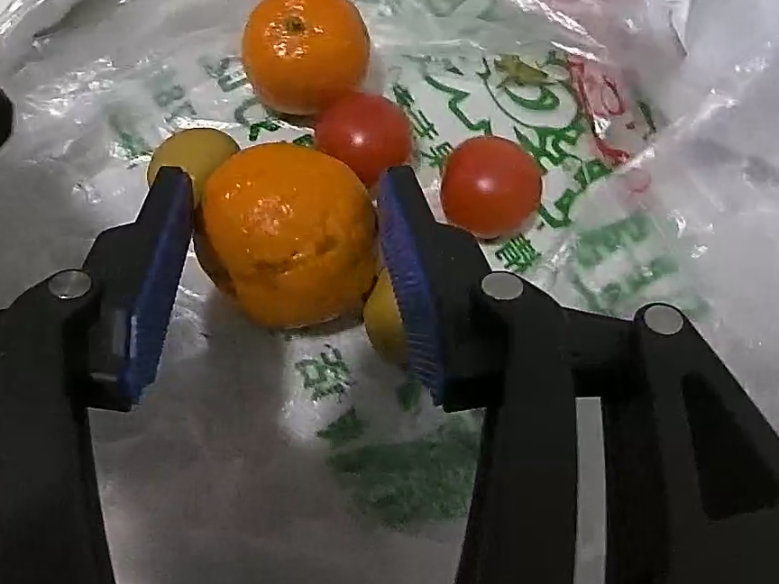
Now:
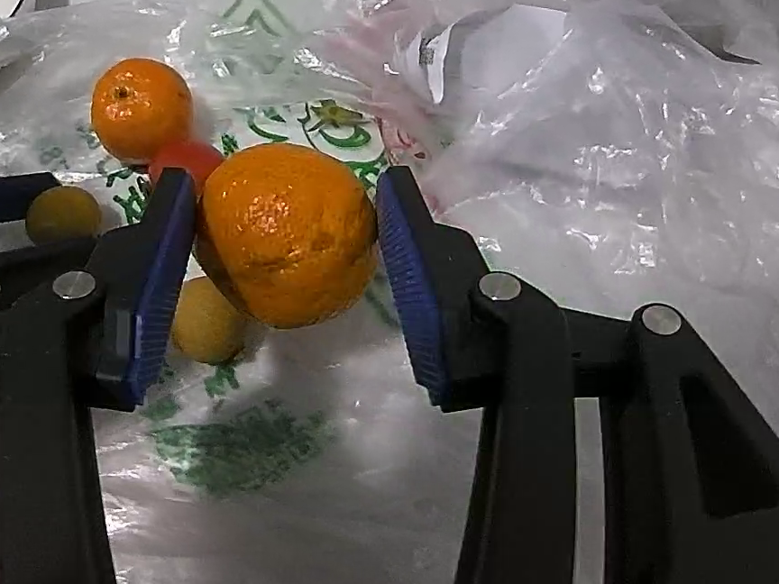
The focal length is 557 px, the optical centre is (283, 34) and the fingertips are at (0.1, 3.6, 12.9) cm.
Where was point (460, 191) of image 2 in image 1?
[673, 168]
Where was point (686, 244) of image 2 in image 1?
out of view
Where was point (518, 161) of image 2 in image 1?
[728, 140]
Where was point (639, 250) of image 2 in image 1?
out of view
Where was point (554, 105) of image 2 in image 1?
[773, 86]
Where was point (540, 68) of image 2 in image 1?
[769, 45]
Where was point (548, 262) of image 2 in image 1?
[740, 246]
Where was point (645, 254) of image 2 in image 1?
out of view
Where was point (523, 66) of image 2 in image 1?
[748, 40]
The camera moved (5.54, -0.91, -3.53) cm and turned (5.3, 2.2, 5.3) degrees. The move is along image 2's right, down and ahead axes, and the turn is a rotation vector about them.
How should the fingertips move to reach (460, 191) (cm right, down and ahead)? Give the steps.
Match in image 1: (673, 168)
Lens distortion: too large to triangulate
Depth by eye ≈ 16.2 cm
Right of the camera ≈ 5.5 cm
Down from the camera ≈ 4.9 cm
Offset = (right, down, depth) − fingertips = (5.5, 4.9, 16.2) − (0.1, 3.6, 12.9) = (5.4, 1.3, 3.3) cm
Between the fingers? no
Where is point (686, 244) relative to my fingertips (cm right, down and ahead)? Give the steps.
Match in image 1: out of view, so can't triangulate
Depth by eye ≈ 11.0 cm
Right of the camera ≈ 10.6 cm
Down from the camera ≈ 5.5 cm
Offset = (right, down, depth) − fingertips = (10.6, 5.5, 11.0) − (0.1, 3.6, 12.9) = (10.5, 1.9, -1.9) cm
Between the fingers? no
